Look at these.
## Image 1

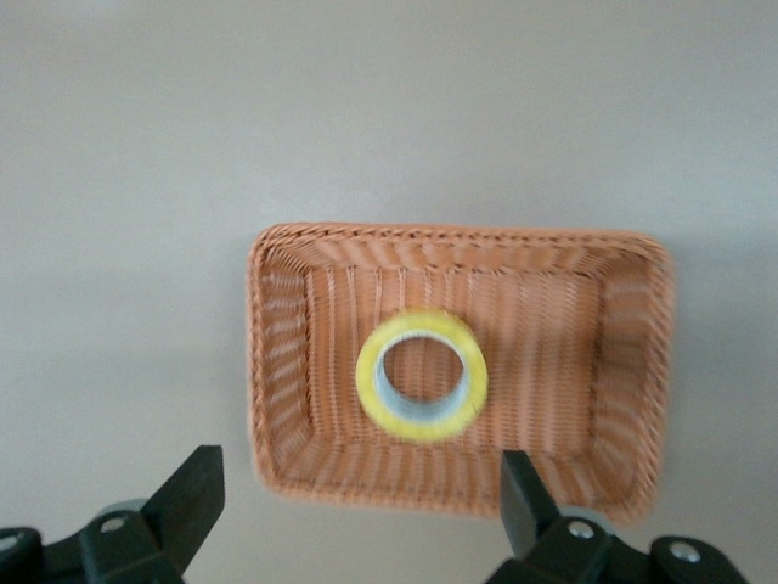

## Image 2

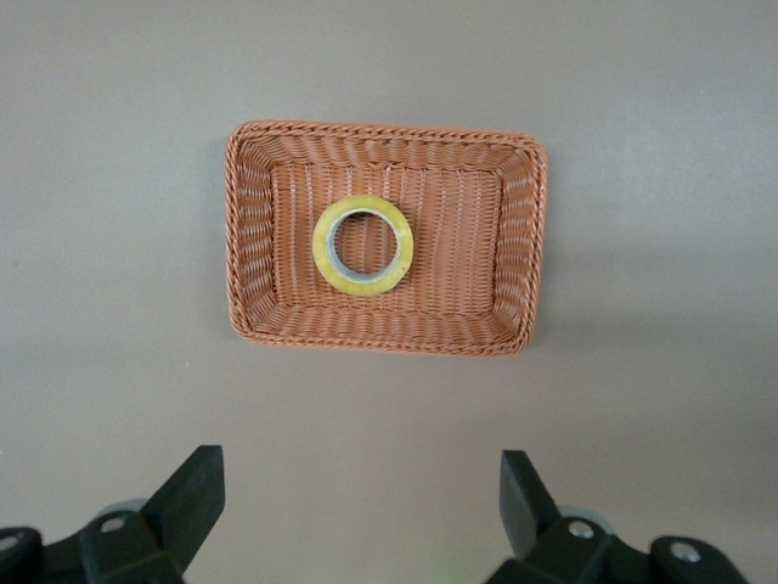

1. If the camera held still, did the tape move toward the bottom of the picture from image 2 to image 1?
yes
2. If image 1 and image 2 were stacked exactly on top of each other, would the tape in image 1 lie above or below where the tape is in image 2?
below
